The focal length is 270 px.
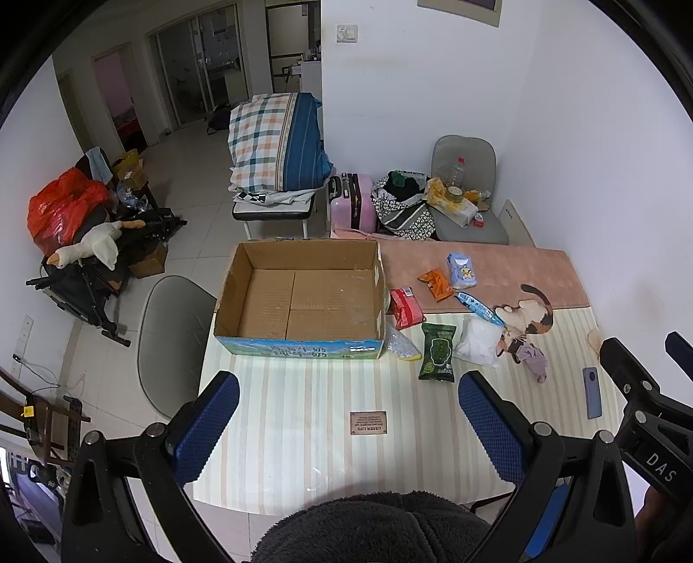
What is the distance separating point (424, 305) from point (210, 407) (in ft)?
1.947

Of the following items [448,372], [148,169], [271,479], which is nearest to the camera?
[271,479]

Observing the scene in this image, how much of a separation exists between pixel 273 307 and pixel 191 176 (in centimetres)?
250.2

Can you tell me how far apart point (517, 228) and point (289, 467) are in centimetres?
132.9

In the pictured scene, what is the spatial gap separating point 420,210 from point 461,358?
92.0cm

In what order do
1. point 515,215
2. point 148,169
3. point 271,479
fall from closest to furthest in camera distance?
1. point 271,479
2. point 515,215
3. point 148,169

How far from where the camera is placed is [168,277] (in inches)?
21.34

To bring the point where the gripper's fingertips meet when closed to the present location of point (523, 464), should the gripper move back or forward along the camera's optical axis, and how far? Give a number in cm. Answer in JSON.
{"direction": "back", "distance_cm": 7.4}

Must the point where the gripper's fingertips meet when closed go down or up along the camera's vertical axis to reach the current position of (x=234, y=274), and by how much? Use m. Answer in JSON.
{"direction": "up", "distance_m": 0.078}

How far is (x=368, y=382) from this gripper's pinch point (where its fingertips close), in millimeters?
426

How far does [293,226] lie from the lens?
1.755 m

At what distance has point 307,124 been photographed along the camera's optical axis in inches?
44.01

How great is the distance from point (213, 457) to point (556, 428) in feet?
2.598

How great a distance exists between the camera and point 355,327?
0.590 metres

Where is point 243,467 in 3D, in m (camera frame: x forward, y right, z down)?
(0.418, -0.211, 0.346)

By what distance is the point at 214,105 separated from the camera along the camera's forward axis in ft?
9.812

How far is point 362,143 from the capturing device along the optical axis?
3.913 ft

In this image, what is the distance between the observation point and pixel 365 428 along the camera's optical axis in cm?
47.6

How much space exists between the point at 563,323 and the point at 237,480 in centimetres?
93.1

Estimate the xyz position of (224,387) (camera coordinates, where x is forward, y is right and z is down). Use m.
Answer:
(0.095, -0.051, 0.038)

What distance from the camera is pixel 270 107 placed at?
3.504 ft

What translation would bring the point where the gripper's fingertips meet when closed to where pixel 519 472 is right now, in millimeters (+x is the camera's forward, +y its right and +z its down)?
(-74, 54, 22)

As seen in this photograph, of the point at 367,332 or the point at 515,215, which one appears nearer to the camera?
the point at 367,332

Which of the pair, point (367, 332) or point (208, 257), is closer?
point (367, 332)

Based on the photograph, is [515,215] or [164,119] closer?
[515,215]

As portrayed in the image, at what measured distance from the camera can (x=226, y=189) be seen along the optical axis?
80.09 inches

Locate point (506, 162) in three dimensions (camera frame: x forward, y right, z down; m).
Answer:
(1.106, 0.837, -0.699)
